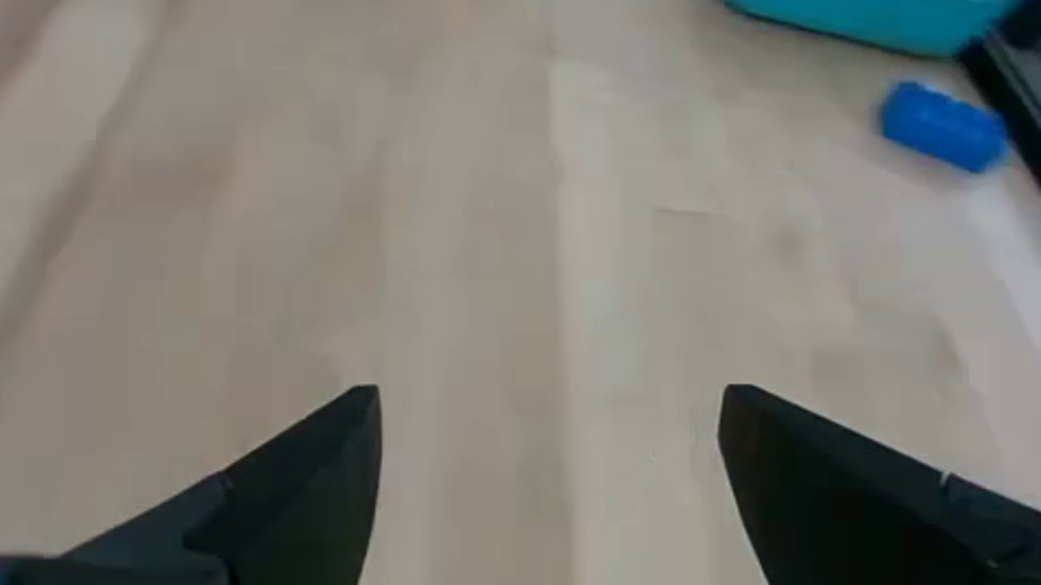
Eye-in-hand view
Q: Which half of the photo would a careless crop have to discard to lose the blue block @ (939, 125), right or left?
A: right
Q: Which side of the blue block @ (939, 125) do I nudge, left or right, so it ends up farther from the middle of the image?
A: left
